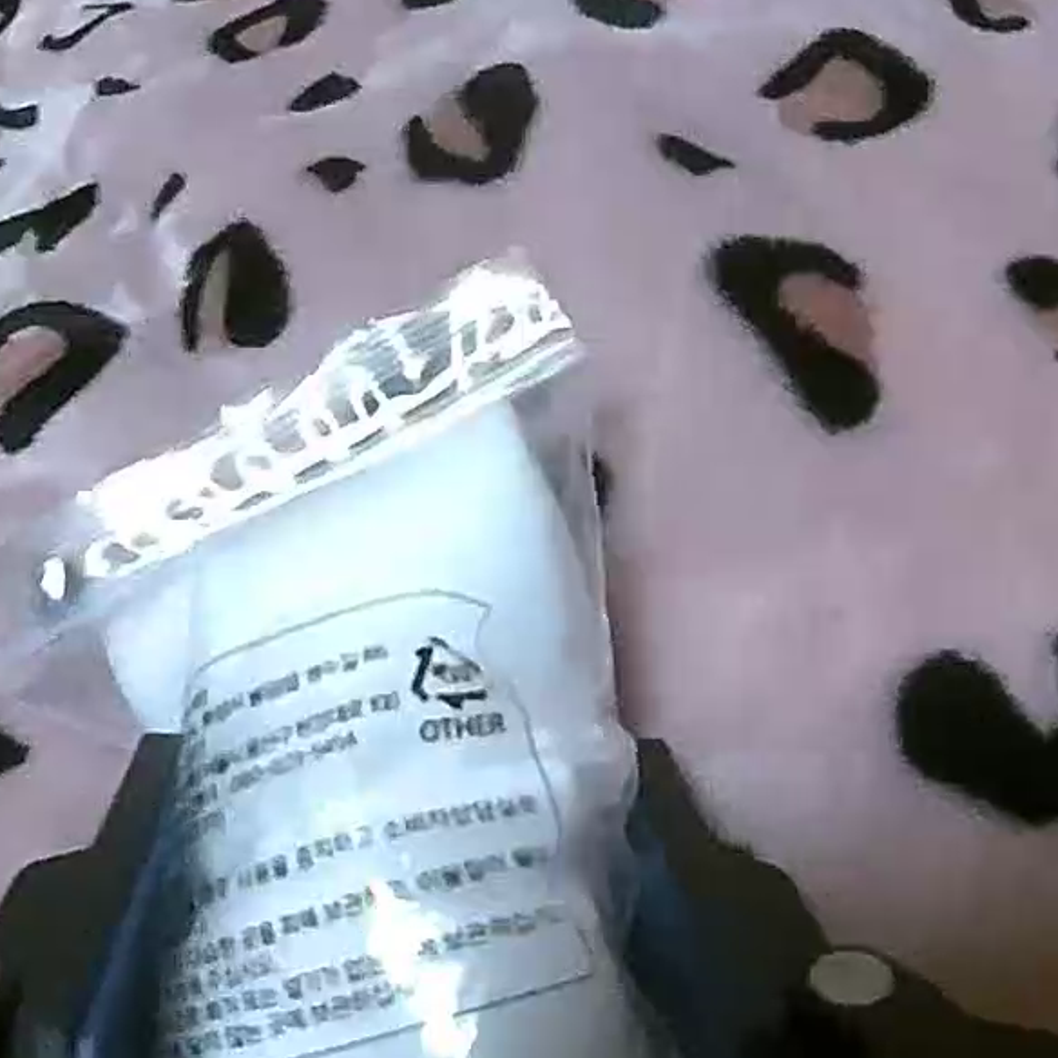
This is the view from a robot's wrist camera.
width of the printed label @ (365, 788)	1.4 inches
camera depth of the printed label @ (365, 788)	3.9 inches
